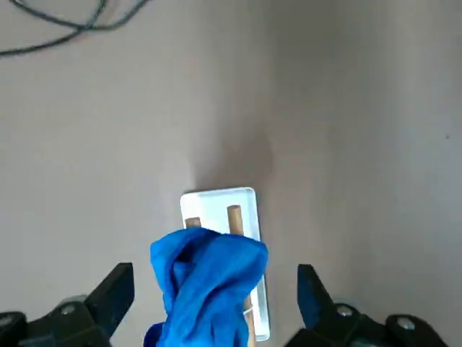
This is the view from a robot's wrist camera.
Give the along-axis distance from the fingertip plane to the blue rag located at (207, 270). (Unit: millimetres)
84 millimetres.
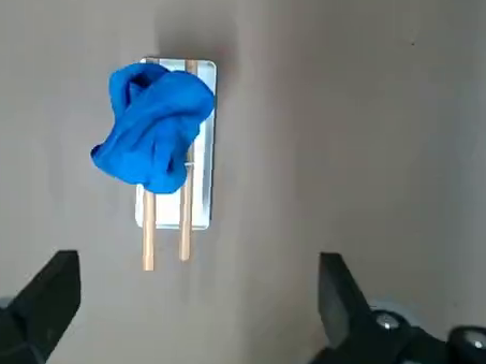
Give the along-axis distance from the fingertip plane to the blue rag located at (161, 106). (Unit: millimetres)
265 millimetres.
